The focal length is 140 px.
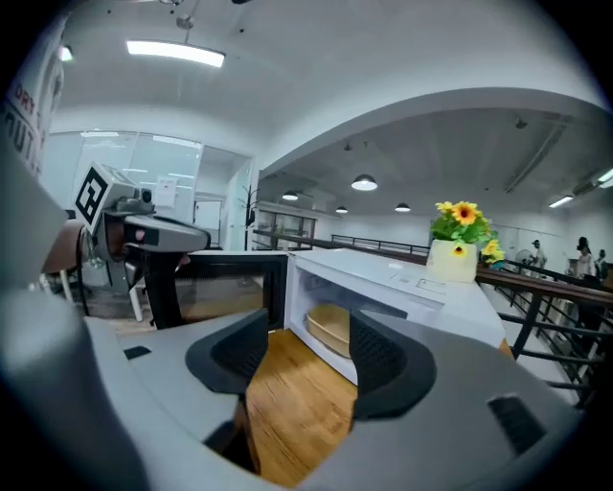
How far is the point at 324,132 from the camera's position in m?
1.29

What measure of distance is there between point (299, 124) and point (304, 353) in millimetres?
2309

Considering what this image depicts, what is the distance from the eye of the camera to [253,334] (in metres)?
0.08

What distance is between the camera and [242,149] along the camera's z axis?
7.049ft

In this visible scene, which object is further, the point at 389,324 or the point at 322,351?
the point at 322,351

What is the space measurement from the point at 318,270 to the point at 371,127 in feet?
4.85

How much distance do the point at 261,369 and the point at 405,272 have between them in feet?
1.22

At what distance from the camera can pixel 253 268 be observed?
1.083ft

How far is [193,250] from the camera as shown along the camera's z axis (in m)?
0.14

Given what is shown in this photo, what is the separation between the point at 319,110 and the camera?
4.435 ft

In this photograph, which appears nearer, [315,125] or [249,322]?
[249,322]

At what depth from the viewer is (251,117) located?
6.694 ft

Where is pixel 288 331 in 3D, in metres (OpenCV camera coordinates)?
(-0.055, 0.265, 0.393)

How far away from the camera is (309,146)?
155.8cm

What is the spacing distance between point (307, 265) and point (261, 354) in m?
0.24

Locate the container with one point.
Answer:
(332,329)

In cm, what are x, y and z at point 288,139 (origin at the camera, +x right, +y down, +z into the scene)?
(-26.5, -147.9, 181.0)

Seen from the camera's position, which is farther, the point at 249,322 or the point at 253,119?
the point at 253,119
